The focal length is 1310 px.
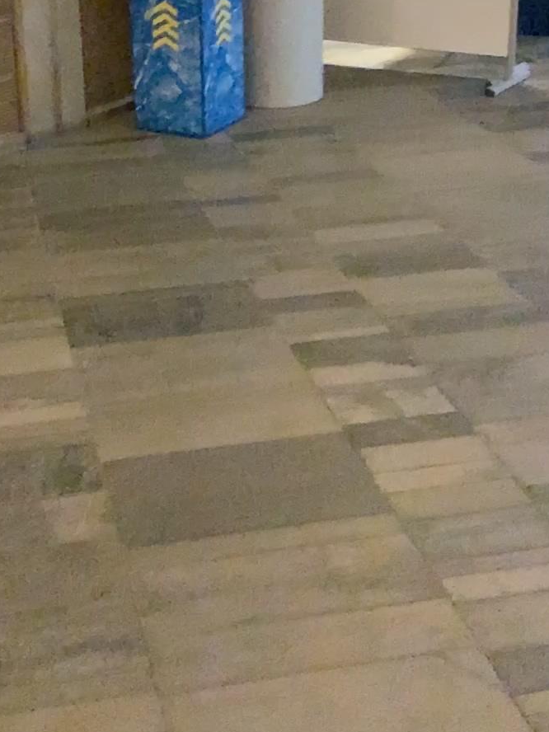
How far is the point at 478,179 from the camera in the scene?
4918 millimetres

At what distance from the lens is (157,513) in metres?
2.94

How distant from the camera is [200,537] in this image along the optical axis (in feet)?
9.37

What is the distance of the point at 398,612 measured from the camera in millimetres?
2633

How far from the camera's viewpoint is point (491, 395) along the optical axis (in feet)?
11.2

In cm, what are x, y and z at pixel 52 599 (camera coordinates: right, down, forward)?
(-44, 46, 265)

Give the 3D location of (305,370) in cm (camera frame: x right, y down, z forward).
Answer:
(8, 1, 356)

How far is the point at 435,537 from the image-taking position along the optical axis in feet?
9.37

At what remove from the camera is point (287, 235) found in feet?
14.6

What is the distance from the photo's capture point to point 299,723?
235 centimetres

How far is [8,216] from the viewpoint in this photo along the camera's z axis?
15.1ft

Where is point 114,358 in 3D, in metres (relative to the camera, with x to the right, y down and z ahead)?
(-0.44, -0.02, 3.62)
